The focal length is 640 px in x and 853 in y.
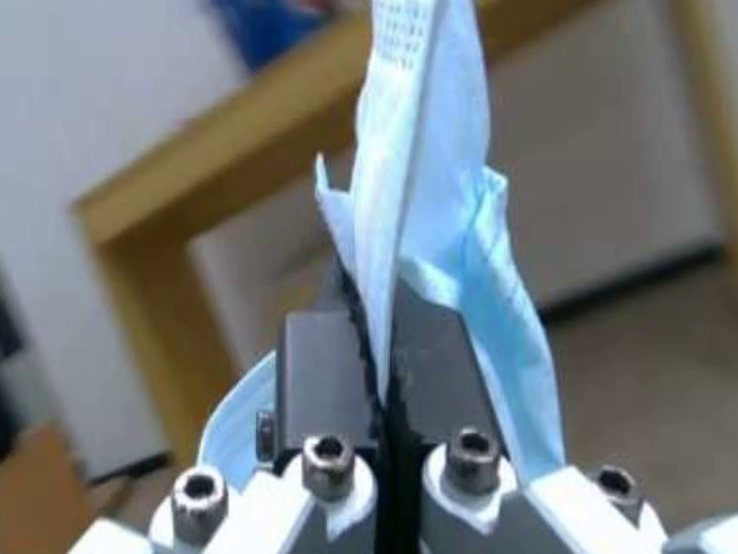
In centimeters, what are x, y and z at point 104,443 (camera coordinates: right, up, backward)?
(-100.4, -47.2, -231.9)

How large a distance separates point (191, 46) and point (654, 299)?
128.2 centimetres

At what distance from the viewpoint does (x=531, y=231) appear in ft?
5.726

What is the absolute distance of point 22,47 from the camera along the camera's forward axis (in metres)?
1.834

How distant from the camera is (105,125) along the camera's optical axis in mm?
1871

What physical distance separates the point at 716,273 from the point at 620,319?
0.713 feet

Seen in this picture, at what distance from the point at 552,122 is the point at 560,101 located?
0.137 feet

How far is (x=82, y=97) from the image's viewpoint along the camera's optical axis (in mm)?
1857

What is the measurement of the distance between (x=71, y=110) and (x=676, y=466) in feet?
5.657

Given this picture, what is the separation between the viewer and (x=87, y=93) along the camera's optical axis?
1.848 meters

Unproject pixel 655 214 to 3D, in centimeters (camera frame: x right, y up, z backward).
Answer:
(69.7, 11.4, -165.8)

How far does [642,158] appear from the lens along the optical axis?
5.350ft

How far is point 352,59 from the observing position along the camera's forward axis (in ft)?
3.864

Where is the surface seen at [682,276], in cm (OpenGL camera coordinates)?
(73.7, 0.0, -160.7)

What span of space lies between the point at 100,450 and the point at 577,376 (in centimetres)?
174.9

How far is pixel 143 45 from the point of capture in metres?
1.764

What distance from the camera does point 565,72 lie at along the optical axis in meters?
1.619

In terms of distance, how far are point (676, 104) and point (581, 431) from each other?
0.661 metres
